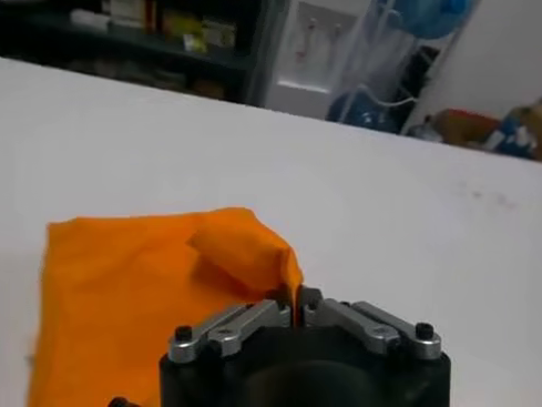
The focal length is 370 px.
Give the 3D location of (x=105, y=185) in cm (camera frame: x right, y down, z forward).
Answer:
(-19.3, -2.1, 42.6)

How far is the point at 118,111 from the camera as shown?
1.742 ft

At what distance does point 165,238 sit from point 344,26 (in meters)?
1.30

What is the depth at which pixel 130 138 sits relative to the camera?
497 mm

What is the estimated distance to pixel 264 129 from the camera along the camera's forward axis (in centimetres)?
60.1

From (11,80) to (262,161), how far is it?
1.223 feet

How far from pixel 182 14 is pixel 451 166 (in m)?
1.33

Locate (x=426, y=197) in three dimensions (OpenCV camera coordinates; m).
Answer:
(0.249, -0.009, 0.584)

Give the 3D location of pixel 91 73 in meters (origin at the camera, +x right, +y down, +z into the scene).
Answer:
(-0.804, -0.580, 1.636)

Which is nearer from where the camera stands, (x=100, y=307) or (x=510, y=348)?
(x=100, y=307)

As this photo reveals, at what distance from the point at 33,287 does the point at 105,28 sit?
1388 mm

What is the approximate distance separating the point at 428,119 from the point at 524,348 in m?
1.68

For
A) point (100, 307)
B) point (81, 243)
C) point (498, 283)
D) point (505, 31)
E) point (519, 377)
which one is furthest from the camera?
point (505, 31)

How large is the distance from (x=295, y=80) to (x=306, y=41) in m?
0.16

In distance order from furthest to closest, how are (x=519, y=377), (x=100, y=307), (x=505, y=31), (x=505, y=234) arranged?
(x=505, y=31)
(x=505, y=234)
(x=519, y=377)
(x=100, y=307)

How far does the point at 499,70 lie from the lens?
1.97 meters

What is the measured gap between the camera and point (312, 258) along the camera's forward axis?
42.8 centimetres

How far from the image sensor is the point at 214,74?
5.750ft

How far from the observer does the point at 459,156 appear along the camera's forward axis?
71.6 cm

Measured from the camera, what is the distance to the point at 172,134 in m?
0.53

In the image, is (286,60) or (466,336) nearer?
(466,336)

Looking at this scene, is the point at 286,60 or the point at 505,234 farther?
the point at 286,60

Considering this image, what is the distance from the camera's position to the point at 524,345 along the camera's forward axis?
16.53 inches
